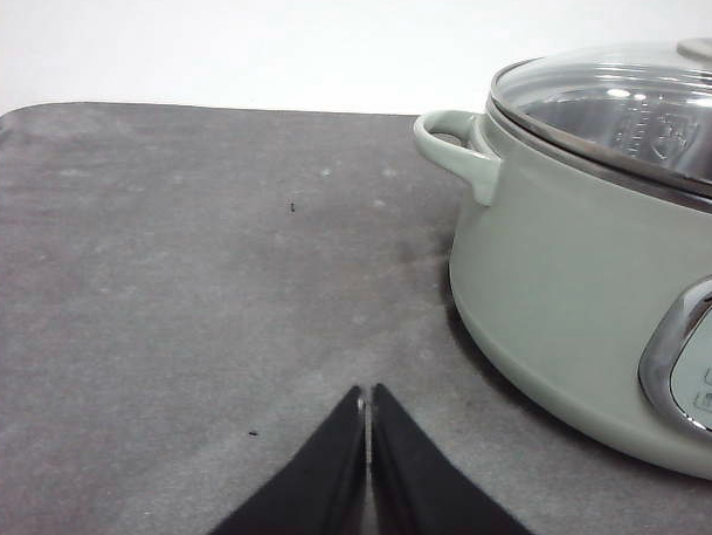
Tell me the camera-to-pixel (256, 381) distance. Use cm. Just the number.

29.0

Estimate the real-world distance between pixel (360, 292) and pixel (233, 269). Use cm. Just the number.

9.4

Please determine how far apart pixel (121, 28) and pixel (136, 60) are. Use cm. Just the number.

3.7

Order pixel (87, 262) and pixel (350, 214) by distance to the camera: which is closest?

pixel (87, 262)

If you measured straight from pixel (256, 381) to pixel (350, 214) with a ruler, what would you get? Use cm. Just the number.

21.0

